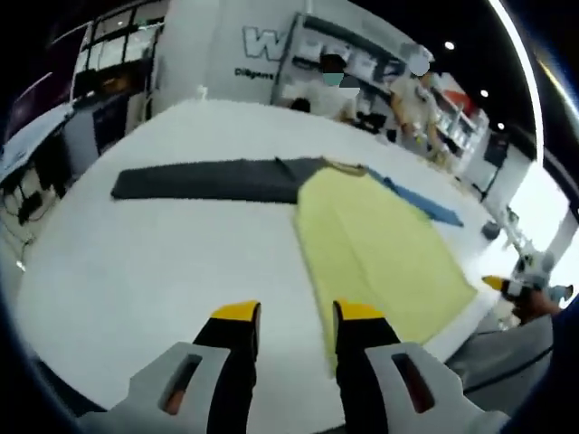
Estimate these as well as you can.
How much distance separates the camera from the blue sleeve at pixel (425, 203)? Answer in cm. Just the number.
50.3

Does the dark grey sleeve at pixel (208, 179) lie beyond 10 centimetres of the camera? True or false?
True.

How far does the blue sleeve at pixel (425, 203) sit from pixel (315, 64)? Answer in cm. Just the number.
260.7

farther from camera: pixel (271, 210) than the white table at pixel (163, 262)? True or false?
True.

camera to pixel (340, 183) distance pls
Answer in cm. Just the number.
40.4

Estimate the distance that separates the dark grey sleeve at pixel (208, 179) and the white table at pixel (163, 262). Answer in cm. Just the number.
17.1

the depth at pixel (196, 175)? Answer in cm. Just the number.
29.5

